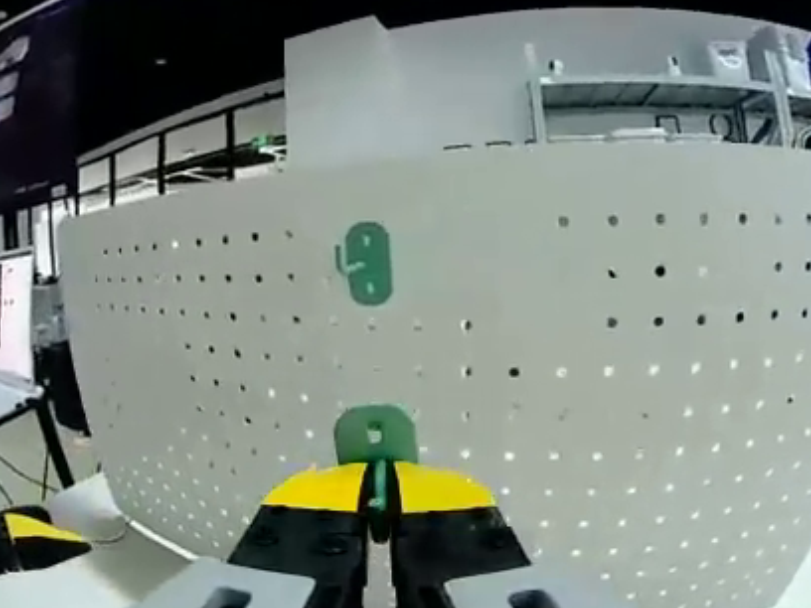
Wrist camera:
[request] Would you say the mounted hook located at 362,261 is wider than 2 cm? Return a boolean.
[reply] True
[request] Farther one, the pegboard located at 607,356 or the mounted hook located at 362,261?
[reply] The mounted hook.
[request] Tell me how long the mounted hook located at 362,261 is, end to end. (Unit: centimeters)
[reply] Approximately 4.6 cm.
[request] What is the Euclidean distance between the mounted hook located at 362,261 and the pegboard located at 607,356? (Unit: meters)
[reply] Approximately 0.142 m.
